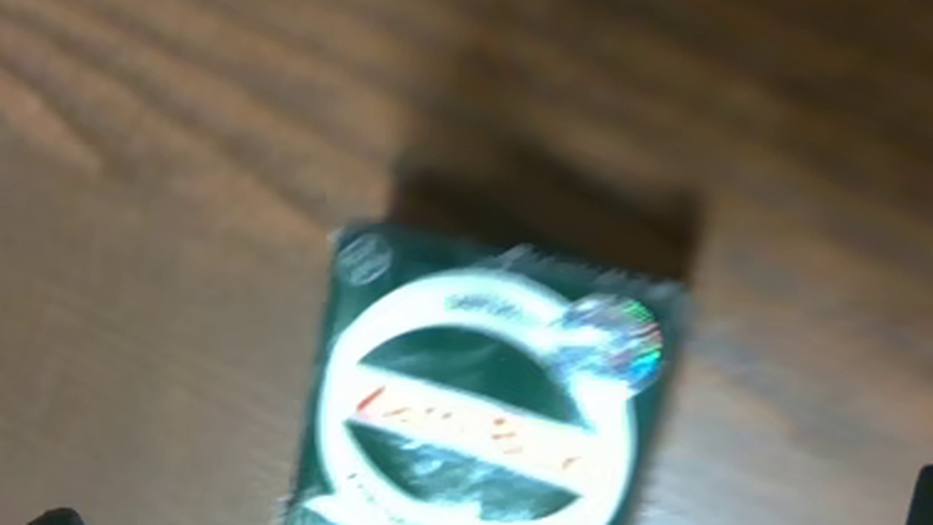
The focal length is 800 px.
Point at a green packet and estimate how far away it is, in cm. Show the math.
Pixel: (497, 349)
Edges: (315, 381), (640, 461)
Span in pixels = sqrt((640 - 315)^2 + (461 - 381)^2) = 335 px
Actual span: about 6.0 cm
Depth = focal length * actual span / span in pixels = 800 * 6.0 / 335 = 14.3 cm
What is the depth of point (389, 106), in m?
0.167
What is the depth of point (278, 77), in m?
0.174
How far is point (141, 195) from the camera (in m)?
0.186
